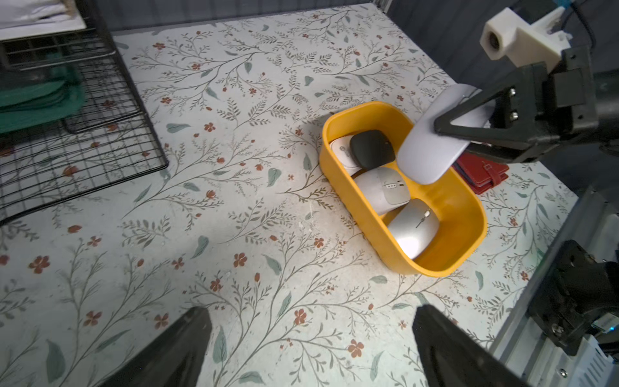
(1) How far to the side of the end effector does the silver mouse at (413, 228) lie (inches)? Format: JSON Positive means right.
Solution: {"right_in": 5.8}
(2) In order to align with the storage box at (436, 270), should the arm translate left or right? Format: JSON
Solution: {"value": "right"}
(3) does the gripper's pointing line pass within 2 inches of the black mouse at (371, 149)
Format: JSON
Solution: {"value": false}
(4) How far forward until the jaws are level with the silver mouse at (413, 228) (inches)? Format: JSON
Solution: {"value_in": 7.5}
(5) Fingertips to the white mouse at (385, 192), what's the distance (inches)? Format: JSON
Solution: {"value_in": 9.6}
